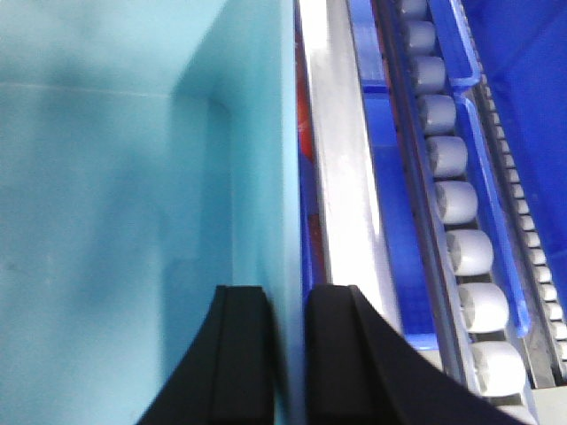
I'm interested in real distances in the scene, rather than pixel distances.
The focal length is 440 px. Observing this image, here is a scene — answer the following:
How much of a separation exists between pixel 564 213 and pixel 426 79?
13.7 centimetres

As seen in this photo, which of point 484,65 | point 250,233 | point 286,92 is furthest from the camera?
point 484,65

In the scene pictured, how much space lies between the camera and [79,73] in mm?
218

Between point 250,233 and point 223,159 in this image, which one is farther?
point 223,159

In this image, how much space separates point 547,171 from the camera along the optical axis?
294 millimetres

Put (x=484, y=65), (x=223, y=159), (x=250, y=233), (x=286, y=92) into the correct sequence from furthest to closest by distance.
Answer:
(x=484, y=65) → (x=223, y=159) → (x=250, y=233) → (x=286, y=92)

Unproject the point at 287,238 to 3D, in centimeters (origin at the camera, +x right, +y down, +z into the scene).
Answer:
(0.1, 1.1, 11.4)

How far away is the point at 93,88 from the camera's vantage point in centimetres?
22.5

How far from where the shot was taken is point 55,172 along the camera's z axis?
0.699 feet

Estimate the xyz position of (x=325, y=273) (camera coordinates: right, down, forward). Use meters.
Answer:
(0.023, 0.042, 0.240)

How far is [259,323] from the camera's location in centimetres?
9.6

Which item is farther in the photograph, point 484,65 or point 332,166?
point 484,65

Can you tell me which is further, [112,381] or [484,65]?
[484,65]

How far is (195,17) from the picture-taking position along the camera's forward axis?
0.673 feet

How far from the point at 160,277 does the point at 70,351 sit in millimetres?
51

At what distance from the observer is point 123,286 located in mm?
213

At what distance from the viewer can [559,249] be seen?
27.7cm

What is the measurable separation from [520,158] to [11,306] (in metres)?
0.323

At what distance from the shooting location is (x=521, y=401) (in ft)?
0.865

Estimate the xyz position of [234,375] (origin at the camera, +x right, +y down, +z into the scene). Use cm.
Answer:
(-0.9, 3.3, 8.0)

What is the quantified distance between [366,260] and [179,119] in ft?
0.411

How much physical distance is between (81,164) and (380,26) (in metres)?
0.290

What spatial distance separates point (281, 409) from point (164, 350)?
125 mm
